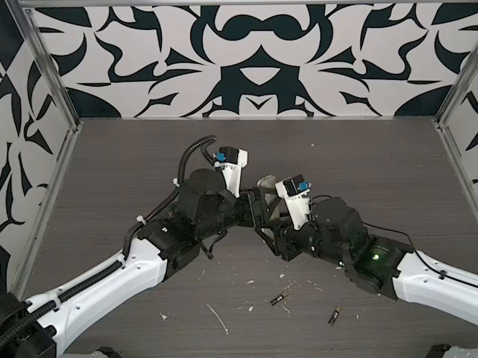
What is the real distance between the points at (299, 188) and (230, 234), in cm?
14.9
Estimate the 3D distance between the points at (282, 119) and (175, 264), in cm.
78.3
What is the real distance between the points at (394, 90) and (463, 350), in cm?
78.3
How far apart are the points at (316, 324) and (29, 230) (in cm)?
77.0
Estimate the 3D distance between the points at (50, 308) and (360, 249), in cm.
44.1
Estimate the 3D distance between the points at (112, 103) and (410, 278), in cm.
99.7
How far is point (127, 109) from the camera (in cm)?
124.8
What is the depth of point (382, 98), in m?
1.22
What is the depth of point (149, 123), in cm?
122.8
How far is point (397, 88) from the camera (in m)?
1.19
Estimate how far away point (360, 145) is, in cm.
118.0
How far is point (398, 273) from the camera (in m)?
0.56
